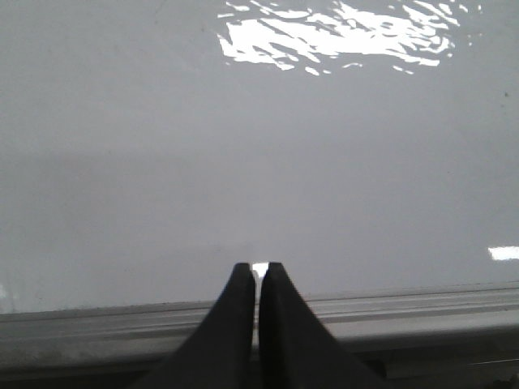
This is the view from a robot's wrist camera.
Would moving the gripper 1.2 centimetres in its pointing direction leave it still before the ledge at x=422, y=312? Yes.
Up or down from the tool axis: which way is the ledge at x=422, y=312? Down.
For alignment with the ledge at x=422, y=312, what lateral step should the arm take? Right 6.3 centimetres.
